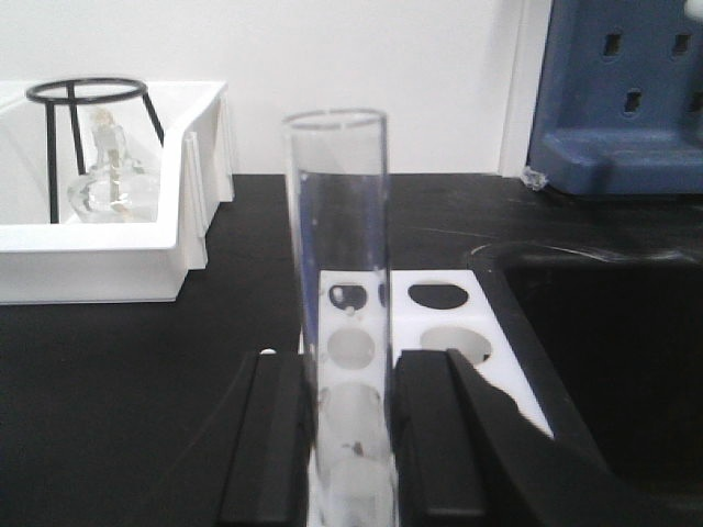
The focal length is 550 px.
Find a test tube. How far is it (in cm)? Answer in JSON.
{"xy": [335, 147], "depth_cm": 9.3}
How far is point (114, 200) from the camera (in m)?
0.424
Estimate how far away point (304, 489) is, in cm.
8.6
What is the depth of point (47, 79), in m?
0.567
